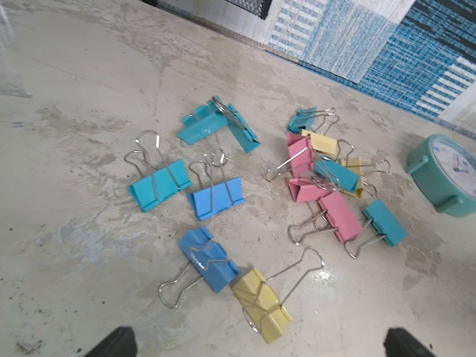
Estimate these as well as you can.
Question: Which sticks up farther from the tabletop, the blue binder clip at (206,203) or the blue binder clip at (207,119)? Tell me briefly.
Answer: The blue binder clip at (207,119) is taller.

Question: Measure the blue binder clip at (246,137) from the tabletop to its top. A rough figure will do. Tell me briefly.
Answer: I'd say 45 millimetres.

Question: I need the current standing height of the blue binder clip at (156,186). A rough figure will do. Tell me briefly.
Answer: It's 18 millimetres tall.

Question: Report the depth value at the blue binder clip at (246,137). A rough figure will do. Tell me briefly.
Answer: About 292 millimetres from the camera.

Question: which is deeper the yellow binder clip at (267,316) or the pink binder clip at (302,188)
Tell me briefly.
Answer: I think the pink binder clip.

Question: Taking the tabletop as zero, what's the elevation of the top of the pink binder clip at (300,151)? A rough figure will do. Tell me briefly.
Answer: Its top is 47 millimetres up.

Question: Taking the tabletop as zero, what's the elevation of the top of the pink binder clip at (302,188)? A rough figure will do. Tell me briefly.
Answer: It reaches 23 millimetres.

